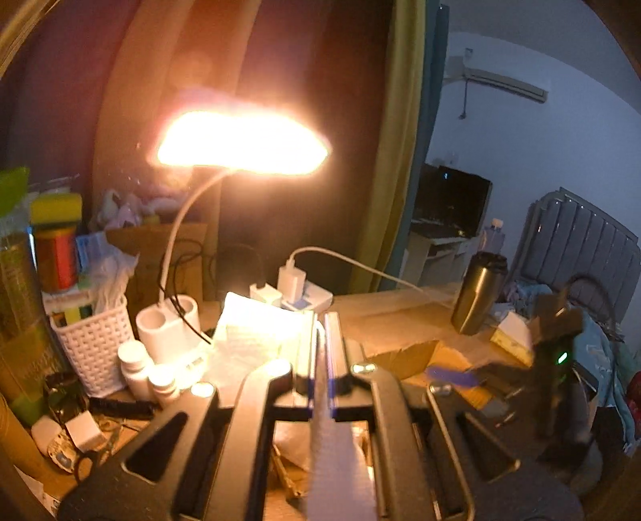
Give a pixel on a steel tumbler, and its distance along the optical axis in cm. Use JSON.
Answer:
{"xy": [479, 293], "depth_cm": 39.8}

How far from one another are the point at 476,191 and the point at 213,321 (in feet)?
6.021

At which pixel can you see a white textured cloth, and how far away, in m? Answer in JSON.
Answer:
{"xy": [257, 341], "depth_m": 0.124}

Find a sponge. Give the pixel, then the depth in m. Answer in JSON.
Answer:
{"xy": [511, 333], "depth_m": 0.369}

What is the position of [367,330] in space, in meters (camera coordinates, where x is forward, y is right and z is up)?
(0.429, 0.090, -0.130)

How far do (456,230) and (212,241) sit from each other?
1655mm

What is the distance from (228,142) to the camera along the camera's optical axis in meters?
0.113

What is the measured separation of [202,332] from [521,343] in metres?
0.582

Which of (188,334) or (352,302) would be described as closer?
(188,334)

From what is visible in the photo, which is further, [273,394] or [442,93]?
[442,93]

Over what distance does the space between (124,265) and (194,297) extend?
0.160 m

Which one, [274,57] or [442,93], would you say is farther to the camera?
[442,93]

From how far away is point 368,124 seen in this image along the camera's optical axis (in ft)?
2.882

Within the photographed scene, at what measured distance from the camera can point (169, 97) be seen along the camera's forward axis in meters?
0.284

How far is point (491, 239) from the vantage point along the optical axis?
496 mm

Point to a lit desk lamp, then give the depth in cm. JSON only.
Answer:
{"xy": [240, 144], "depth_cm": 12.4}

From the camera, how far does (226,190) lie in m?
0.656

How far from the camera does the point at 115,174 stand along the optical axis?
0.267 metres

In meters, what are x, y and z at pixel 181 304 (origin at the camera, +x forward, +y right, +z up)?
(0.289, -0.184, -0.061)

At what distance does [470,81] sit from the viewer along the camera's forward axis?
144.6cm

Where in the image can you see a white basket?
(94, 345)

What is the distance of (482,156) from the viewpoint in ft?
5.252
